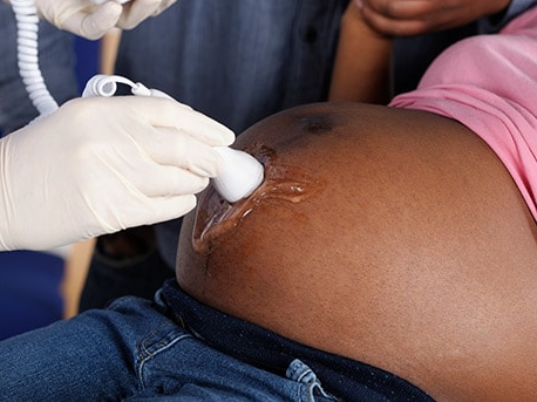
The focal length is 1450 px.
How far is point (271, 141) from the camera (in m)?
0.946
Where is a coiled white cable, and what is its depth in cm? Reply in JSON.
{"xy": [31, 43], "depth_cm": 97.3}
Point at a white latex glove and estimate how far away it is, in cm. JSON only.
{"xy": [85, 174], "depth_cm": 86.5}
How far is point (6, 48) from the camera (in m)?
1.332
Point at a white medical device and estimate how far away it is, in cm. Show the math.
Pixel: (233, 158)
Edges: (97, 74), (257, 186)
Apparent size = sqrt((257 - 97)**2 + (186 - 74)**2) = 195 px
Physical size ~ 12.0 cm
Distance = focal length * physical size / apparent size = 1450 * 12.0 / 195 = 89.2 cm
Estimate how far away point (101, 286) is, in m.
1.334
